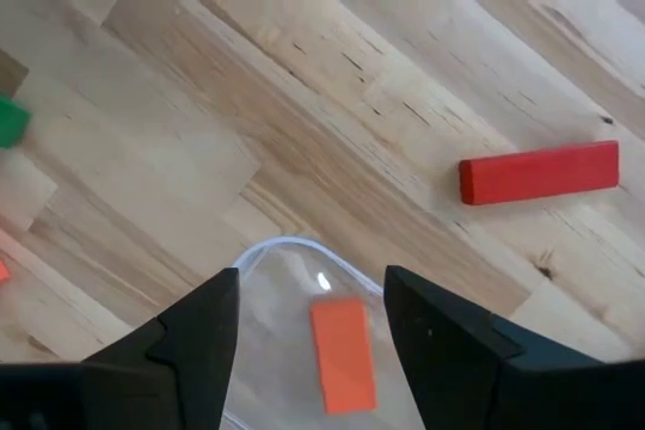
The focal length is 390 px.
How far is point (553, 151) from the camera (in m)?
0.204
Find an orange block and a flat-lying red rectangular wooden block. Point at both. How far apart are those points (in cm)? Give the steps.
Orange block: at (339, 324), depth ≈ 21.8 cm
Flat-lying red rectangular wooden block: at (567, 169), depth ≈ 20.4 cm
Offset across the image ≈ 14.7 cm
Depth offset = 21.8 - 20.4 = 1.4 cm
Distance = sqrt(offset across the image^2 + depth offset^2) = sqrt(14.7^2 + 1.4^2) = 14.8 cm
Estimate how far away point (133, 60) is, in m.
0.218
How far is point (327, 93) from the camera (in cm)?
21.8
